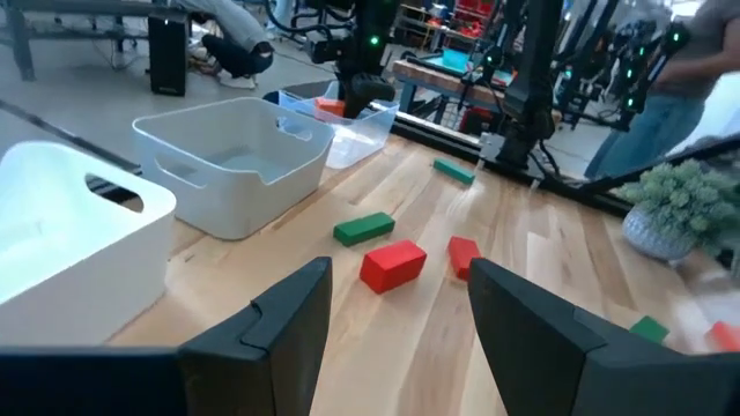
If the image were flipped top to bottom before planning, on which side, right or left, would the white bin at 199,142 appear? Answer: Left
Suppose the white bin at 199,142 gets bumped leftward in the photo. Does that move it toward the centre? Answer: No
